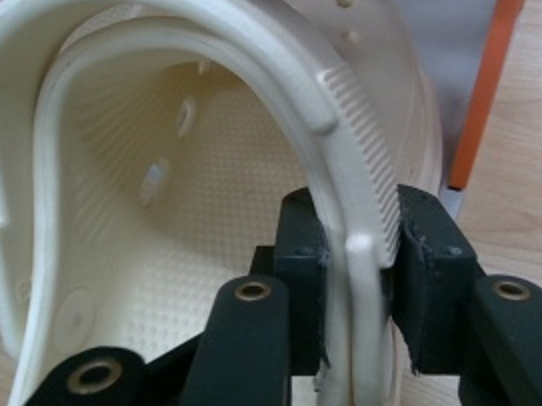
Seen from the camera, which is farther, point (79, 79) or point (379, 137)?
point (79, 79)

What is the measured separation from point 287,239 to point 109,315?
0.119m

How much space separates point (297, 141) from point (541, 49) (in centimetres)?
18.6

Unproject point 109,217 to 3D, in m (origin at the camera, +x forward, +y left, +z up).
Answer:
(0.169, 0.059, -0.005)

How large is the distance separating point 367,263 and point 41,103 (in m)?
0.085

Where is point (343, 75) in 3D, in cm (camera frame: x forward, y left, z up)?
(8.1, -1.4, 2.4)

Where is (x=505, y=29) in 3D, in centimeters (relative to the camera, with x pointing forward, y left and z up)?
(13.4, -7.7, 5.7)

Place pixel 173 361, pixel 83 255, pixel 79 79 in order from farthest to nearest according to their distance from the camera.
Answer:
pixel 83 255
pixel 79 79
pixel 173 361

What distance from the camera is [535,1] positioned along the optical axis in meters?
0.216

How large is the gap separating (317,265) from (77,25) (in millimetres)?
69

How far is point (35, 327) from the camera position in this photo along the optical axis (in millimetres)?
124

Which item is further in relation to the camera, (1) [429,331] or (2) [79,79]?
(2) [79,79]

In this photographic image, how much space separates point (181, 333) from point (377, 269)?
0.117m

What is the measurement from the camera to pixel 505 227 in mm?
165

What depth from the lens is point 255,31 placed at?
7.7 cm

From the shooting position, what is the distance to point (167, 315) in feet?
0.597

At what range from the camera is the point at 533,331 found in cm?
5.7

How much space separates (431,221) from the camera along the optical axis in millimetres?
84

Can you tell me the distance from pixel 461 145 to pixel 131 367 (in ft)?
0.452

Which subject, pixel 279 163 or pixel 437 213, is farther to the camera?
pixel 279 163

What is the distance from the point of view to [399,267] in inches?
3.25

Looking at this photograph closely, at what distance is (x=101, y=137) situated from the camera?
144mm

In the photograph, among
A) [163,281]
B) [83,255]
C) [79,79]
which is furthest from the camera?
[163,281]
